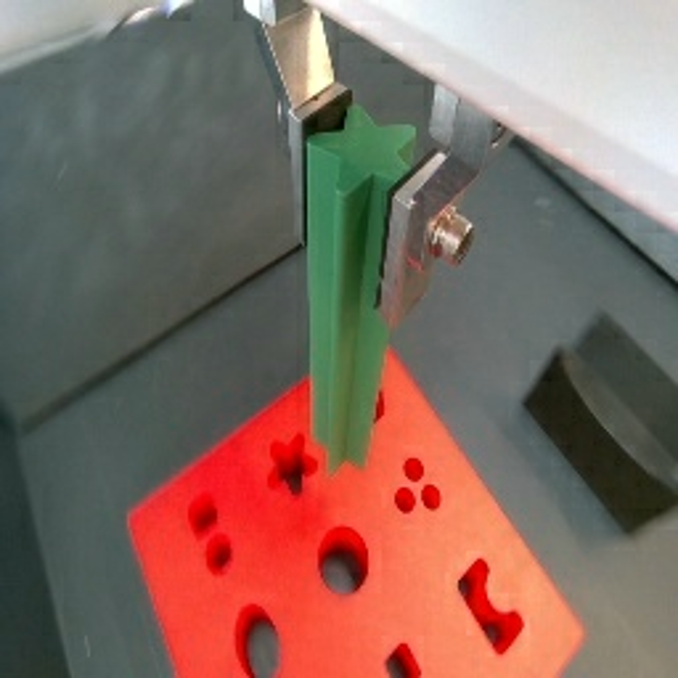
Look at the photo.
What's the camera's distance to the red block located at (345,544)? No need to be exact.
13 inches
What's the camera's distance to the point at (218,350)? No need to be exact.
17 inches
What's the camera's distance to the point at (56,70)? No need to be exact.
14 inches
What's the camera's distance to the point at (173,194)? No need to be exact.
16 inches
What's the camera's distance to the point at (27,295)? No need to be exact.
14 inches
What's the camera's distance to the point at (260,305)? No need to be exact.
18 inches
